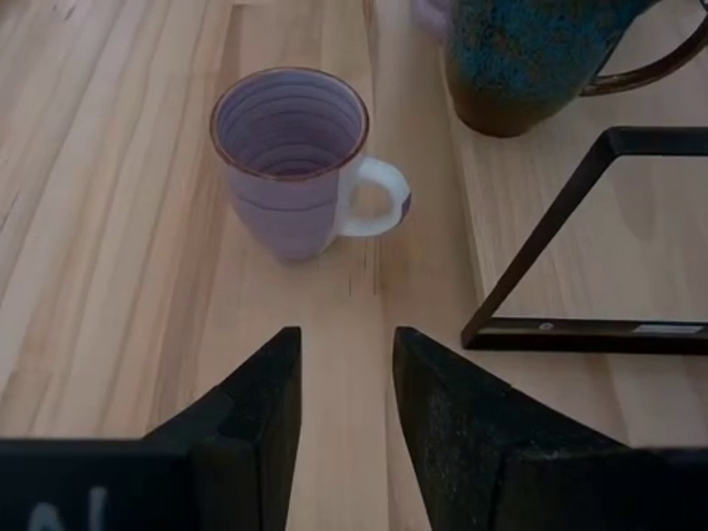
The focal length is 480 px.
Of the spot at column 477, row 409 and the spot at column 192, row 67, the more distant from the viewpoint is the spot at column 192, row 67.
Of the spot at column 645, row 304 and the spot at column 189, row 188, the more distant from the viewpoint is the spot at column 189, row 188.
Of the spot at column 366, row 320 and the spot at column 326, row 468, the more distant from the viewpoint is the spot at column 366, row 320.
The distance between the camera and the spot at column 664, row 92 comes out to 37.8 cm.
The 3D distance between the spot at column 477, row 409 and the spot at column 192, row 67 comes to 44.1 cm.
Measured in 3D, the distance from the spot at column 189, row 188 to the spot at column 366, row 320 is 17.0 cm.
